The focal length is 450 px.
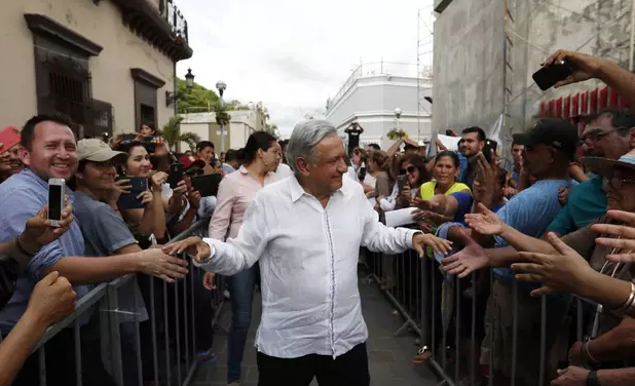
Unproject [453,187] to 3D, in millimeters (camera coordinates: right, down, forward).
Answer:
(1325, -55, 4369)

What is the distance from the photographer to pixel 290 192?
2499 mm

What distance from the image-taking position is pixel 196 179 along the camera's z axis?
4.42m

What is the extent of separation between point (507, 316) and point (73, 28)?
943cm

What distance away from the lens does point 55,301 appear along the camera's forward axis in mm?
1612

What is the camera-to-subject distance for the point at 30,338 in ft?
4.89

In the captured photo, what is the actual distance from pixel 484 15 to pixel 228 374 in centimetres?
1286

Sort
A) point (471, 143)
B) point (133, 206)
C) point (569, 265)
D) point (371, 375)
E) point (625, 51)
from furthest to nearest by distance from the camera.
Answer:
point (625, 51)
point (471, 143)
point (371, 375)
point (133, 206)
point (569, 265)

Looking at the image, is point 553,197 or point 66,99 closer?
point 553,197

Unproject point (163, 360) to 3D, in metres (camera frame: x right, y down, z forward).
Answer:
(-1.55, 1.69, 4.52)

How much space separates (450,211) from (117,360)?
2833mm

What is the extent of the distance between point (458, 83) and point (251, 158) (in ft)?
43.5

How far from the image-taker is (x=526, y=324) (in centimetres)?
292

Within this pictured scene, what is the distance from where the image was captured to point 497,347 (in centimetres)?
308

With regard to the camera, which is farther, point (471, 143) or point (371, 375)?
point (471, 143)

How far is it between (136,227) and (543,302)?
3.05 m

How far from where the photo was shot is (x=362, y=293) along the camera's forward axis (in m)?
6.60

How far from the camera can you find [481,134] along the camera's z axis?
536cm

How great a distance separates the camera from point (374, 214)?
2.81 m

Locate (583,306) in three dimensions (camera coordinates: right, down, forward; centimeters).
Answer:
(143, 61, 243)

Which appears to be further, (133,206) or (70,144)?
(133,206)

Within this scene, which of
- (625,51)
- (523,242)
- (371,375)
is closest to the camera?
(523,242)

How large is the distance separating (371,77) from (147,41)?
3549cm
